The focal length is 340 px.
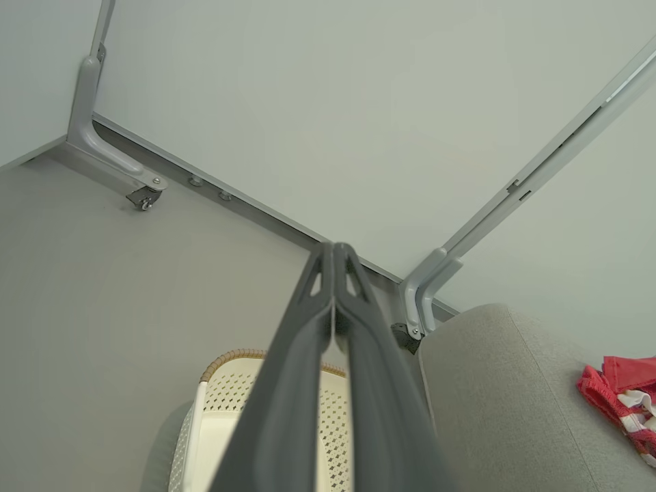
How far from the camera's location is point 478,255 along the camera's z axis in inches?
38.16

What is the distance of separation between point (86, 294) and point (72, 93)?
1.209 ft

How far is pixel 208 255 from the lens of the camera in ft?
2.49

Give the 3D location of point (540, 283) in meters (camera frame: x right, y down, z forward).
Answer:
(0.642, 0.113, 1.024)

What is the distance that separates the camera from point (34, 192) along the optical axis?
0.62m

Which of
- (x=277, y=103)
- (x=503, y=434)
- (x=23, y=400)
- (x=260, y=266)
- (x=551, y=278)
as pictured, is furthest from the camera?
(x=551, y=278)

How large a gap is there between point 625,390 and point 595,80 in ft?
2.04

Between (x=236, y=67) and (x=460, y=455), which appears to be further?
(x=236, y=67)

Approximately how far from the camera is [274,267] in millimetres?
853

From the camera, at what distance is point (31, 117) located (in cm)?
51.4

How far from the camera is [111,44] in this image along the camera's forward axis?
0.66m

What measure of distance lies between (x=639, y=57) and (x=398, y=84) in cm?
50.4

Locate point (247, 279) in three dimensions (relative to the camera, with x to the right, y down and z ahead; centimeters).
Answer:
(-18.5, 7.8, 77.8)

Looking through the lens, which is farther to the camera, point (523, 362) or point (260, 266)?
point (260, 266)

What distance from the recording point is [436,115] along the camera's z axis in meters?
0.74

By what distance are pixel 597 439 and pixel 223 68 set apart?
2.946 ft

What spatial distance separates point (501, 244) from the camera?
945 mm

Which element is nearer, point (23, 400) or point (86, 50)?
point (23, 400)

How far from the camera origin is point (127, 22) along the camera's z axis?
2.073 ft

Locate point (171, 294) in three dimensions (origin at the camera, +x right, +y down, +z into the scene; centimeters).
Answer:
(-29.8, 9.4, 64.2)

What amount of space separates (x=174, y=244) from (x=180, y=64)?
0.38 meters

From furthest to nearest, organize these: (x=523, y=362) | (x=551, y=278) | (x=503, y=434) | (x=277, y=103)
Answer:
(x=551, y=278) > (x=277, y=103) > (x=523, y=362) > (x=503, y=434)

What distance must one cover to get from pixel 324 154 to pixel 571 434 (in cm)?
67.9
